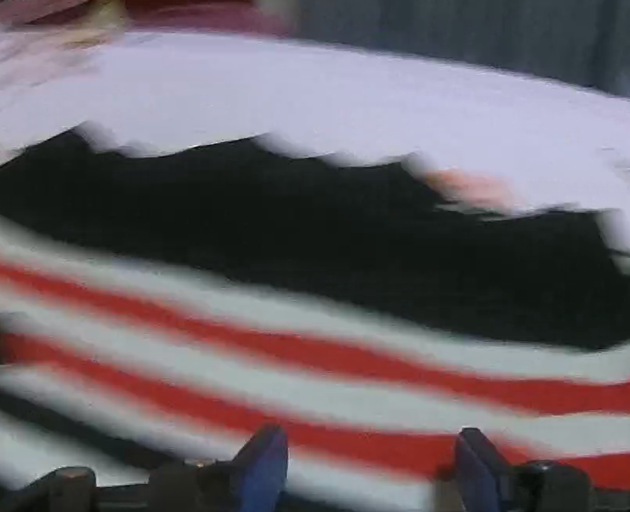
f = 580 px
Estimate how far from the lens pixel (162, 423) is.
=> 18.7 cm, roughly.
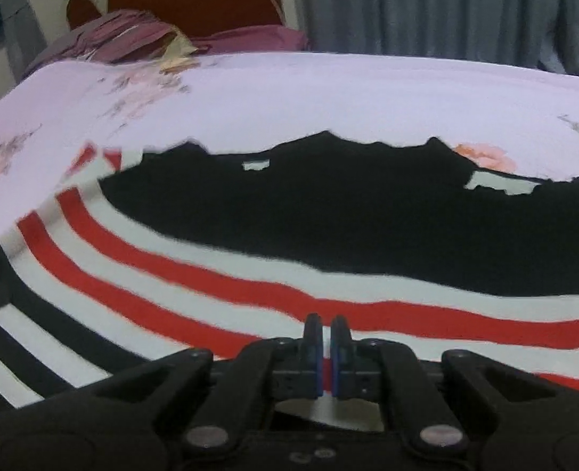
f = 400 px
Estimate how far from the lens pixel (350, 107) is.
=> 37.0 cm, roughly.
